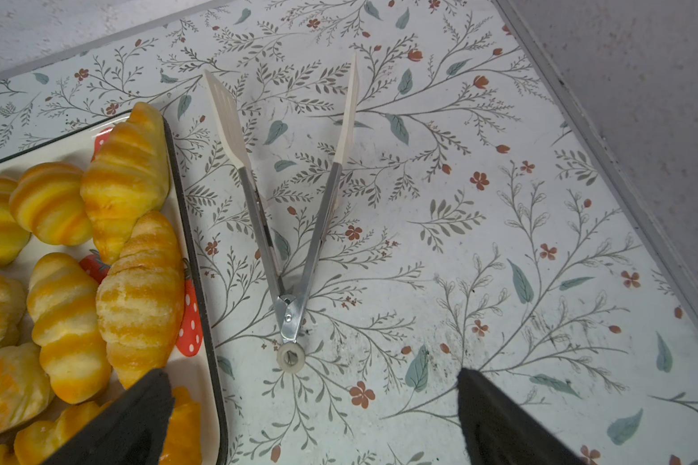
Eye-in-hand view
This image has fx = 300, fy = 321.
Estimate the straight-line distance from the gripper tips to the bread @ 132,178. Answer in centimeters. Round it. 25 centimeters
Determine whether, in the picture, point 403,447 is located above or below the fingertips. below
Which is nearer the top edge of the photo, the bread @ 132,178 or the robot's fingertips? the bread @ 132,178
